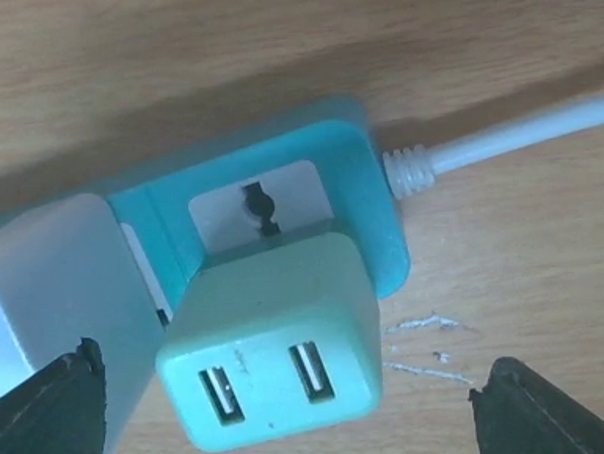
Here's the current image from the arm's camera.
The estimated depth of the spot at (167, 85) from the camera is 17 cm.
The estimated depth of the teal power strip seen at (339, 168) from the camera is 15 cm.
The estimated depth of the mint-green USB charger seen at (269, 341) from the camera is 11 cm.
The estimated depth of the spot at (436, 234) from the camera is 18 cm.
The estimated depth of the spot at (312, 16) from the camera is 16 cm.
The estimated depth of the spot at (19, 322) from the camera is 11 cm.
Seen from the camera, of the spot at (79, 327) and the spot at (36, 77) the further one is the spot at (36, 77).
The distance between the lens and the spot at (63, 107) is 18 cm.
